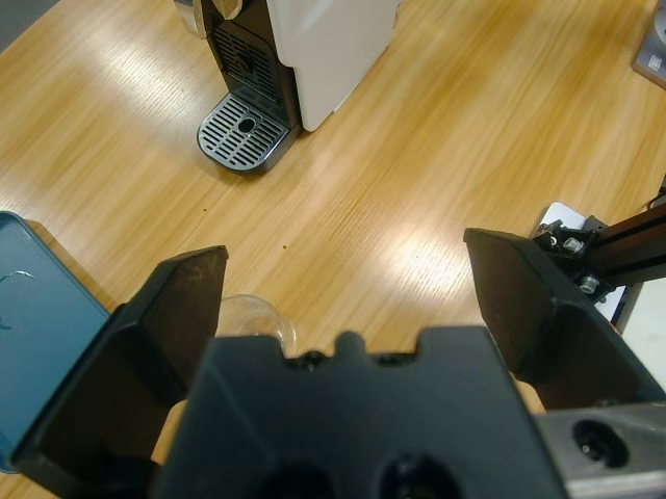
[request] If I'm looking through this camera, how far away is the spot at (126, 82)? Report lengths in cm.
[reply] 36.9 centimetres
[request] How far is the spot at (304, 160) located from the spot at (489, 75)? Report lengths in cm.
[reply] 26.1 centimetres
[request] Work out how far the spot at (324, 406) is from the camera's viewpoint. Report lengths in cm.
[reply] 4.7 centimetres
[request] Which one is closer up, the spot at (444, 411) or the spot at (520, 163)?
[reply] the spot at (444, 411)
[request] distance from the spot at (324, 406) to the spot at (126, 82)? Report lengths in cm.
[reply] 48.1 centimetres
